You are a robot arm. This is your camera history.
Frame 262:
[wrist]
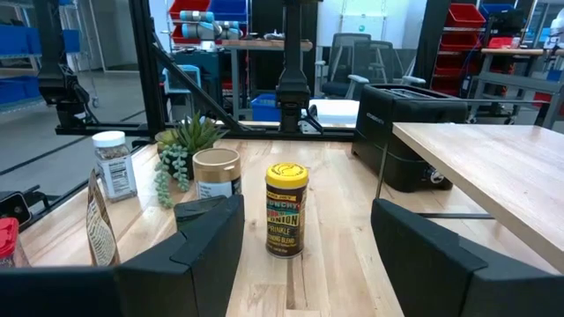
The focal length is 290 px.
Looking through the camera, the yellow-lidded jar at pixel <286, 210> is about thirty-two centimetres away.
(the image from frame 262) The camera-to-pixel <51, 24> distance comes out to sixty-nine centimetres.
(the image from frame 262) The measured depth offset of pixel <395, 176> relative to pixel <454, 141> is twenty centimetres.
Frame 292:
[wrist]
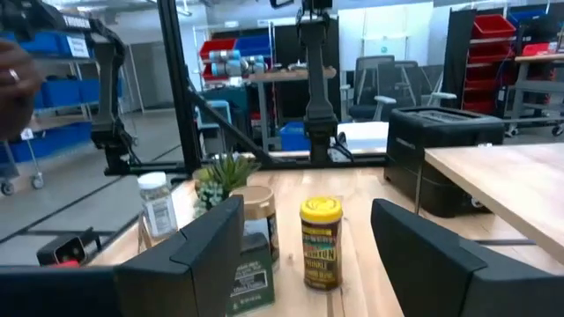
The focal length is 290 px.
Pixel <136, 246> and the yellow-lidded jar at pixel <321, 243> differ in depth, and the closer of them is the yellow-lidded jar at pixel <321, 243>.
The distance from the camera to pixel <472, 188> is twenty-seven centimetres.
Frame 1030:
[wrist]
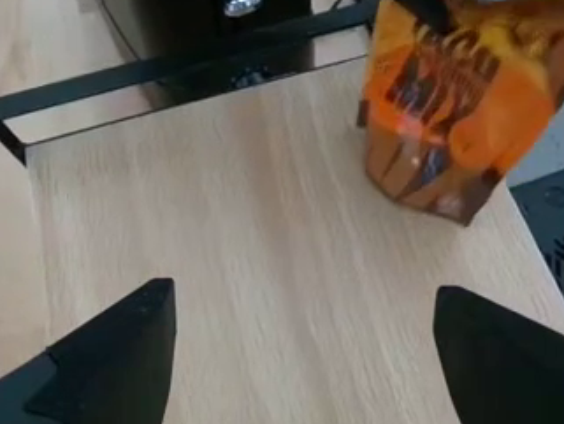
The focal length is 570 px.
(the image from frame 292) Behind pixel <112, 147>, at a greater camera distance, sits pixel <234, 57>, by one hundred seventy-nine centimetres.
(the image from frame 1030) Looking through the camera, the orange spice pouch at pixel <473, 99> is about eighteen centimetres away.
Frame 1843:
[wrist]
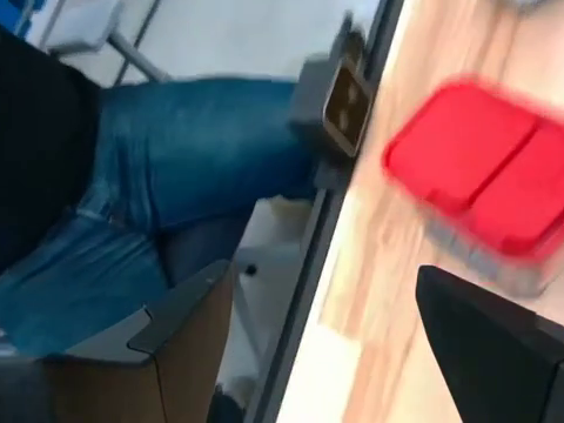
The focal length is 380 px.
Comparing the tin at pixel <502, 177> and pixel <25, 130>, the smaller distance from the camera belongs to the tin at pixel <502, 177>.
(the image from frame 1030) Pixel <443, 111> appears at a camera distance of twenty centimetres.
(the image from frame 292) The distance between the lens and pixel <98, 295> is four centimetres.
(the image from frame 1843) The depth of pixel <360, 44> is twenty-four centimetres.
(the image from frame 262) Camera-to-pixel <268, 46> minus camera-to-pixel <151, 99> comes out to one hundred sixty-three centimetres.
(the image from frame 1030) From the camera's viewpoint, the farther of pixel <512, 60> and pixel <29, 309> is pixel <29, 309>.
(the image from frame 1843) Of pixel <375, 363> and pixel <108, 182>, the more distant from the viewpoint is pixel <108, 182>.
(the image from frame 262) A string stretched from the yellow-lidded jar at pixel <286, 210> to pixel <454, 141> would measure twenty centimetres.
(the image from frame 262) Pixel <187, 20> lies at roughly two hundred thirty-eight centimetres from the camera.
